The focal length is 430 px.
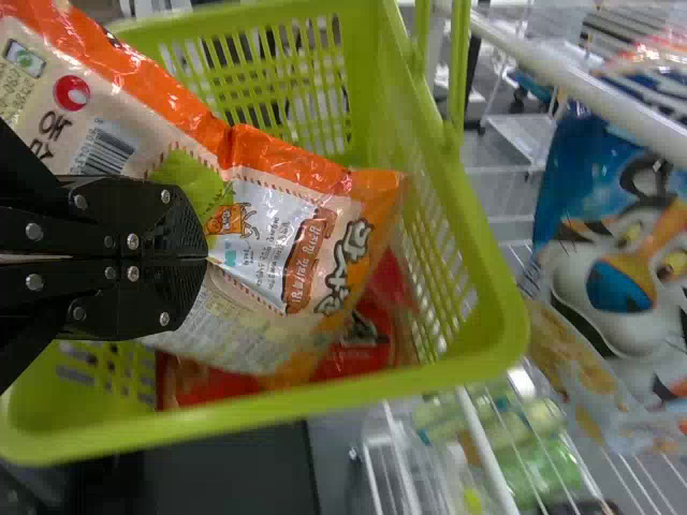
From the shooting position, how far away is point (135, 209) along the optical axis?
0.422 feet

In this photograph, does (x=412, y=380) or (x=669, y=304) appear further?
(x=669, y=304)

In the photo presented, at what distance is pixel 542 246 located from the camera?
1.303ft

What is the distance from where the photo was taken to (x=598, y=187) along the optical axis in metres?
0.35

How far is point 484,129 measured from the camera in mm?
2377

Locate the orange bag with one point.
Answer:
[322,230]

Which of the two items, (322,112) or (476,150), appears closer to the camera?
(322,112)

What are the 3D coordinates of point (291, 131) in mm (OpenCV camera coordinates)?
(-58, -126, 431)

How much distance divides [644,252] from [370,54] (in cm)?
27.7

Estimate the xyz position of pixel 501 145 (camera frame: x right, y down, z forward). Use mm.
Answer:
(815, -585, 2241)

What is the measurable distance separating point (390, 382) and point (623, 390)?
22.5 cm

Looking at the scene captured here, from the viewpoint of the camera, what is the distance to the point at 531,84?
2.59 m

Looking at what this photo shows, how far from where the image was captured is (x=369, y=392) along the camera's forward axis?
19.4 centimetres

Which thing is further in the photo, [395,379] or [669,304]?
[669,304]

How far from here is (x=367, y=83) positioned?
0.40 m

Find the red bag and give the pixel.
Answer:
(370, 332)

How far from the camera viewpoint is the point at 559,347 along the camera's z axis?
1.190 ft

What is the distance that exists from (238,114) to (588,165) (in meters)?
0.32

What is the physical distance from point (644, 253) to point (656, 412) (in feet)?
0.38
